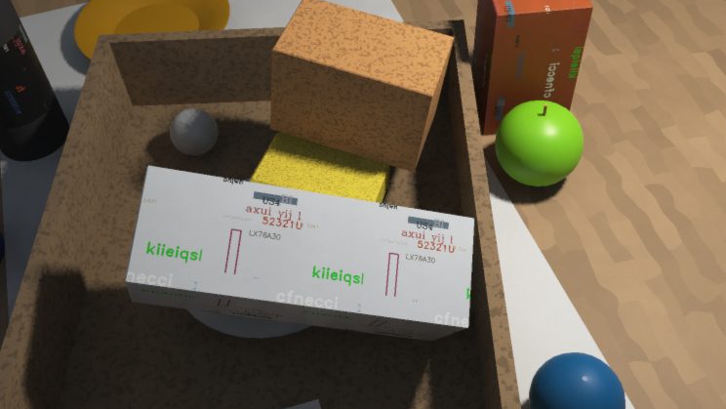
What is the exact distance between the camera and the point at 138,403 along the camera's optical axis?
518 millimetres

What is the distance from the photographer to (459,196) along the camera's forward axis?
0.615 m

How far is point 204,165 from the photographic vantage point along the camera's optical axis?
647mm

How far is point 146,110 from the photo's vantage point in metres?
0.690

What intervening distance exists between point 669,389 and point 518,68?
0.838 ft

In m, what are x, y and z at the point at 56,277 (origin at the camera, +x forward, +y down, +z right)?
(0.522, 0.049, -0.204)

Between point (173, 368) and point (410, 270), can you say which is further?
point (173, 368)

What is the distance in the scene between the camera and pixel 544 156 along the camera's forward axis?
57.8cm

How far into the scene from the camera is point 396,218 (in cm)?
48.0

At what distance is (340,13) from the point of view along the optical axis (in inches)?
21.86

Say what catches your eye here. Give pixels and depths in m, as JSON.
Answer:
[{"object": "ball", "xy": [577, 398], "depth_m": 0.453}, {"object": "box", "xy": [528, 35], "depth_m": 0.579}]

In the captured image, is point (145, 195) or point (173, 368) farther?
point (173, 368)

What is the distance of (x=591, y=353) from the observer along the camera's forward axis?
20.86 inches

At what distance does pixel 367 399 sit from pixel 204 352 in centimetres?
11.7

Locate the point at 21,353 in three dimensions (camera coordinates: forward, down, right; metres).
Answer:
(0.469, 0.089, -0.204)

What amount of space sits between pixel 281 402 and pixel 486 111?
28.4 centimetres

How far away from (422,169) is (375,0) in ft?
0.753
